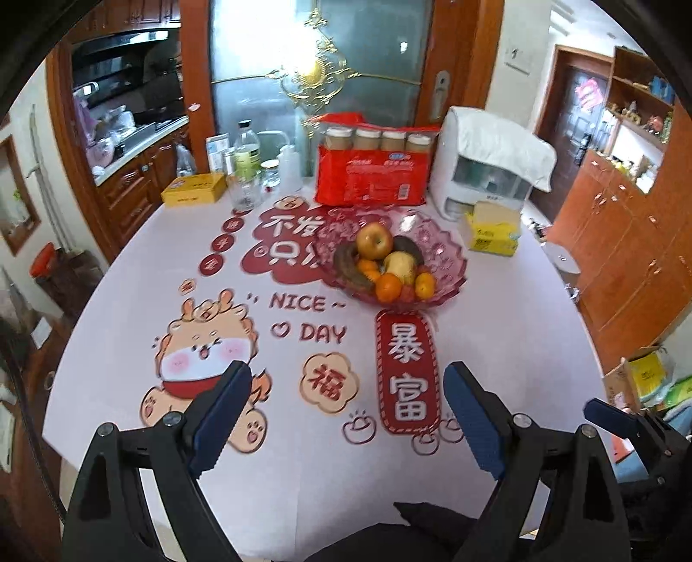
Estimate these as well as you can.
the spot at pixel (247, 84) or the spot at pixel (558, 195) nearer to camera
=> The nearer one is the spot at pixel (247, 84).
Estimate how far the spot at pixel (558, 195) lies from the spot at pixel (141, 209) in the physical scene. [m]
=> Around 3.825 m, point to point.
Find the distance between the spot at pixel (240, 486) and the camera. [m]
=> About 0.251 m.
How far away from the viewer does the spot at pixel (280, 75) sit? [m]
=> It's about 0.532 m away.
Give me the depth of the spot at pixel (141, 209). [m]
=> That's 1.246 m.
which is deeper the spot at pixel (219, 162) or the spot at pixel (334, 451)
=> That would be the spot at pixel (219, 162).
